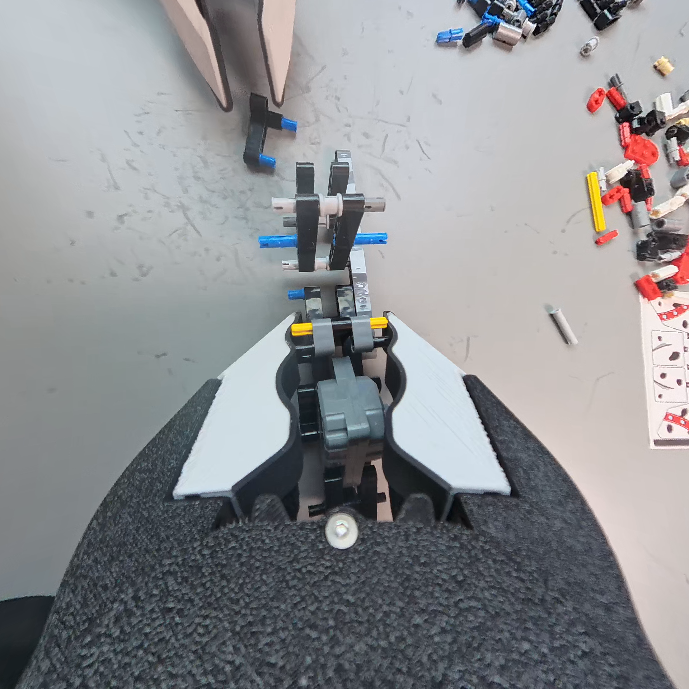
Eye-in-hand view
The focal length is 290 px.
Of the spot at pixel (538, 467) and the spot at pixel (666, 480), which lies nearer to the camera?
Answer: The spot at pixel (538, 467)
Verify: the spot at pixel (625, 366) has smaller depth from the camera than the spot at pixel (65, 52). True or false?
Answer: False
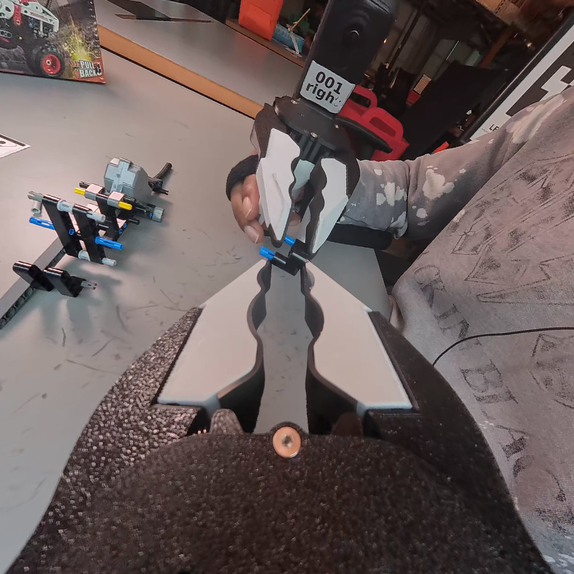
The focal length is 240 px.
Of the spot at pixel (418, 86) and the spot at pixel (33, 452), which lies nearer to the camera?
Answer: The spot at pixel (33, 452)
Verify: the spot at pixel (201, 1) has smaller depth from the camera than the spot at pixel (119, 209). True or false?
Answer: False
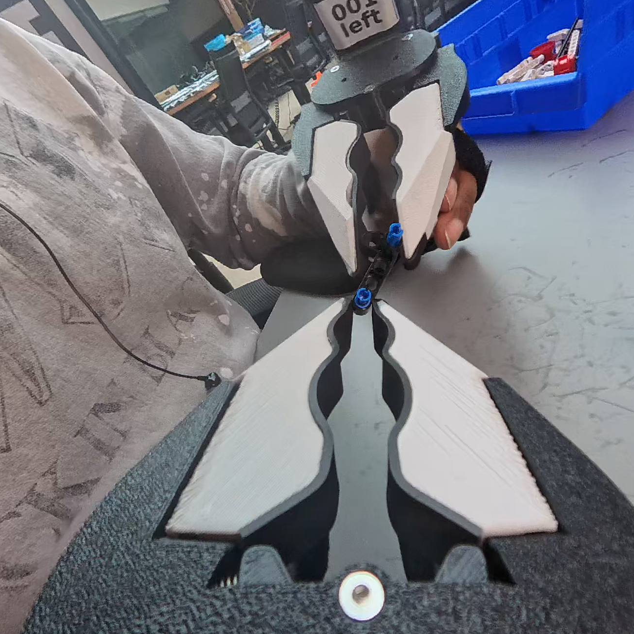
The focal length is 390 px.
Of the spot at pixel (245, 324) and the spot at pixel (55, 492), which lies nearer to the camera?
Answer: The spot at pixel (55, 492)
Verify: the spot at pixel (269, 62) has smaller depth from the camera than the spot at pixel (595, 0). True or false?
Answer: False
